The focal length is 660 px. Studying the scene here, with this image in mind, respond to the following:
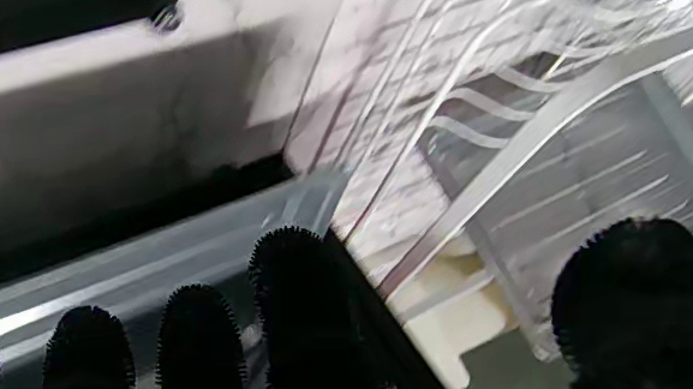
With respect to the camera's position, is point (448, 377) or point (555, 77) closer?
point (555, 77)

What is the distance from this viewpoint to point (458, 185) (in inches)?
17.06

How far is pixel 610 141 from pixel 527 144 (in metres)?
0.265

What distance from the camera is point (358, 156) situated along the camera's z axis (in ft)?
1.510

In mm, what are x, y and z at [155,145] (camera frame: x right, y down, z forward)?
(-91, -23, 303)

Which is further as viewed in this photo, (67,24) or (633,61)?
(633,61)

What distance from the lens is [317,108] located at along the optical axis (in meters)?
0.370

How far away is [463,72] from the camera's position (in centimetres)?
44.4

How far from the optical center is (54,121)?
24.8 centimetres

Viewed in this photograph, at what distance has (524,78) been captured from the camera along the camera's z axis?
51.4 cm

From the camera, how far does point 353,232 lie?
58.4 centimetres

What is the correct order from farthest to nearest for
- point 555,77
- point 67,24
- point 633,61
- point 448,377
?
point 448,377, point 555,77, point 633,61, point 67,24

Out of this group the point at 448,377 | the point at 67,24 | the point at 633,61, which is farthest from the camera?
the point at 448,377

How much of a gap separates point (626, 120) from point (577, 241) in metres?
0.118

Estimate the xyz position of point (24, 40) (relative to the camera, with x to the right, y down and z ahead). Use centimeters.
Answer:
(-9.3, -4.5, 17.8)

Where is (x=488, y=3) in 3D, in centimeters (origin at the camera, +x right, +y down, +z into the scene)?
(7.6, -10.7, 38.8)

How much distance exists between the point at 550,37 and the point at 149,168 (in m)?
0.301

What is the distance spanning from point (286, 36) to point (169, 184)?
0.339 ft

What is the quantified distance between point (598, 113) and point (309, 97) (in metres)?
0.252

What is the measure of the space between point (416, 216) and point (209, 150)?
356 mm

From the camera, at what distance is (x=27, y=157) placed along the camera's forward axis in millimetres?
255

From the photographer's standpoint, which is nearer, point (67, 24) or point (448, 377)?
point (67, 24)

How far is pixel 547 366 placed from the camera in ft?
2.967
